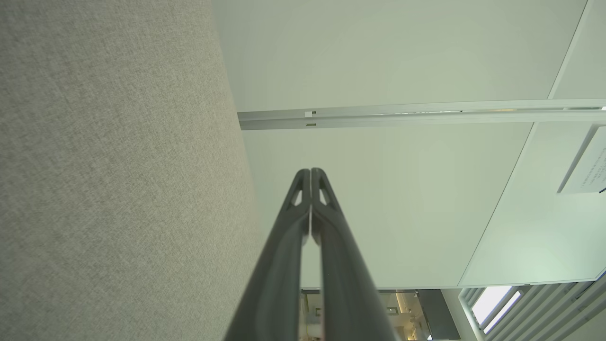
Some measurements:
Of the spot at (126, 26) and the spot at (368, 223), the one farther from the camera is the spot at (368, 223).
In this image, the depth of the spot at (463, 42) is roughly 22.7 inches.
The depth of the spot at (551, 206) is 32.4 inches.
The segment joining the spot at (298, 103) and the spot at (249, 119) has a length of 6.9 inches.
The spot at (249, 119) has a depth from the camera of 30.0 inches.
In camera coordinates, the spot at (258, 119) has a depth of 29.9 inches.
